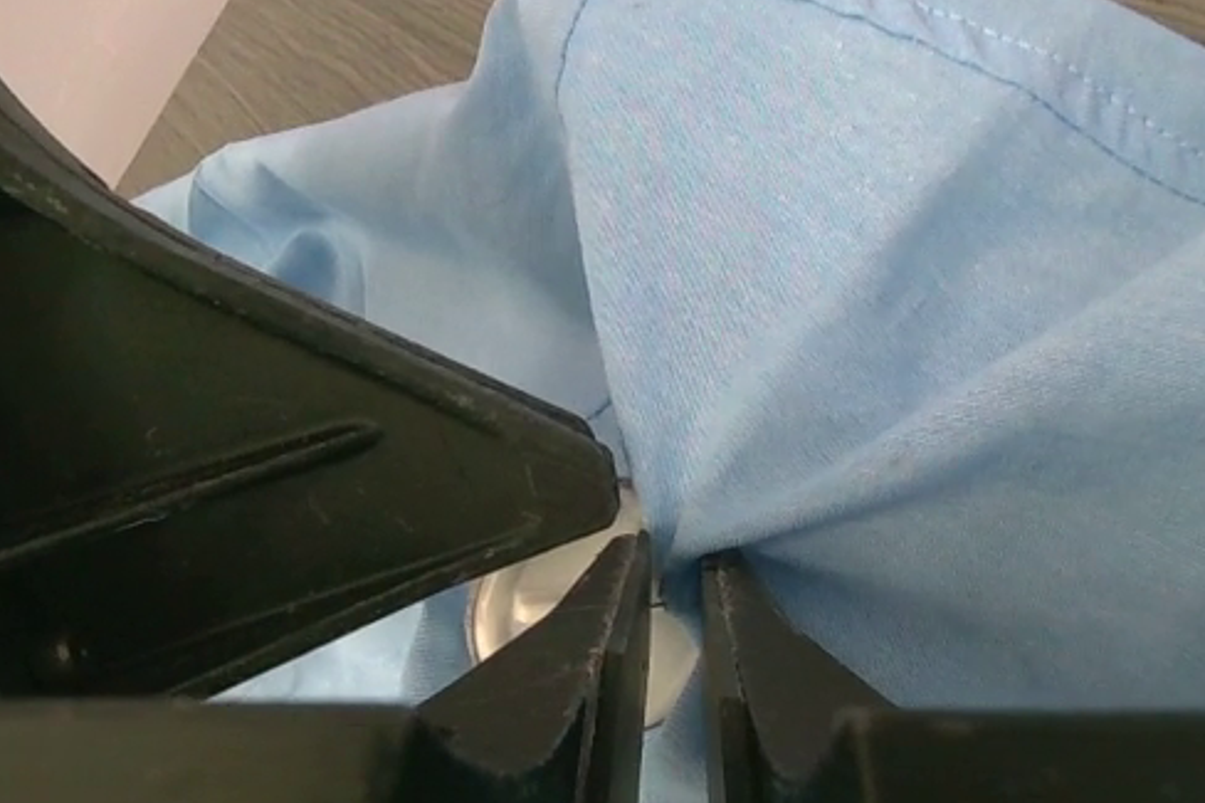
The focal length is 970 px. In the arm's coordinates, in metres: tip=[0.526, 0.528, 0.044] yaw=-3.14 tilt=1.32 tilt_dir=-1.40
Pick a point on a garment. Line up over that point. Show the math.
Garment: at (954, 295)
Going straight down, the gripper lands at: (667, 565)
Offset right in the picture ≈ 0.050 m
Offset up in the picture ≈ 0.029 m
Picture right, in the arm's axes = (cos(yaw), sin(yaw)) = (cos(-3.14), sin(-3.14)) = (-1.000, -0.002)
Picture up, in the arm's axes = (-sin(yaw), cos(yaw)) = (0.002, -1.000)
Move = offset right * picture right + offset up * picture up = 0.050 * (-1.000, -0.002) + 0.029 * (0.002, -1.000) = (-0.050, -0.029) m
New position = tip + move = (0.526, 0.528) + (-0.050, -0.029) = (0.476, 0.499) m
Distance to move = sqrt((-0.050)^2 + (-0.029)^2) = 0.058 m
Lined up to begin with (within 0.02 m)? 0.058 >= 0.02, so no
